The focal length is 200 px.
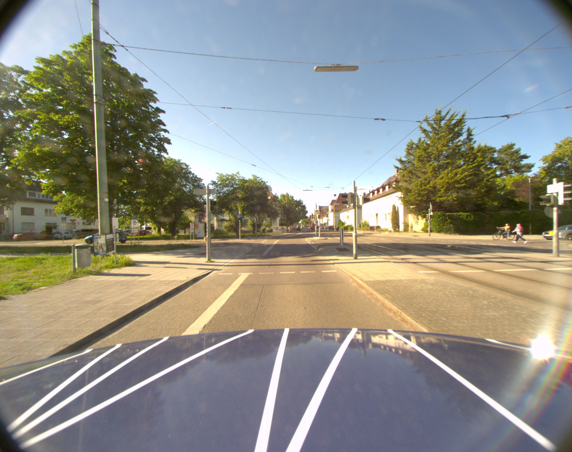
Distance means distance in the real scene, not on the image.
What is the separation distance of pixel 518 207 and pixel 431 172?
12771 mm

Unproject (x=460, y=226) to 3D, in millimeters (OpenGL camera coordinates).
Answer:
(21966, 152, -25501)

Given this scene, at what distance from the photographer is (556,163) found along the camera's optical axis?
27.2m

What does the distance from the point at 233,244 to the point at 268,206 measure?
12184 mm

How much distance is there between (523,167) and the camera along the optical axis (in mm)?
40645

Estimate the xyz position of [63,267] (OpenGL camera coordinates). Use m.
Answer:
(-9.29, -1.61, -8.33)

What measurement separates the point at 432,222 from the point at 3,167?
4527 cm

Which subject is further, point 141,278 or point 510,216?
point 510,216

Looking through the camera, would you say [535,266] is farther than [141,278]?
Yes

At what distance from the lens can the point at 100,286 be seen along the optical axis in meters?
5.66

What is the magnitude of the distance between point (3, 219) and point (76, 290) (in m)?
51.6

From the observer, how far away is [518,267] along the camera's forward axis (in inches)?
281

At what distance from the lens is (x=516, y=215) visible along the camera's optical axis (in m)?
24.7

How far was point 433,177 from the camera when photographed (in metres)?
29.1

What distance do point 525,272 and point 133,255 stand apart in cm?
1761

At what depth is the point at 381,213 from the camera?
42.7 metres

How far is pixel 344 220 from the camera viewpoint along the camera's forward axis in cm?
7856

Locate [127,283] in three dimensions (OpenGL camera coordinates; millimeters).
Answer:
(-4756, -1644, -5987)

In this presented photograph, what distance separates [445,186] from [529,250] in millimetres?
15195

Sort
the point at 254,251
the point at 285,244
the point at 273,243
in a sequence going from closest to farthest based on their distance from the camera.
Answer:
the point at 254,251, the point at 285,244, the point at 273,243

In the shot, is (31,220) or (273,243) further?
(31,220)

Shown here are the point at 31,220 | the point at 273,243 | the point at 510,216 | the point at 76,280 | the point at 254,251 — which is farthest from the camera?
the point at 31,220

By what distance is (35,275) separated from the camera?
694 cm
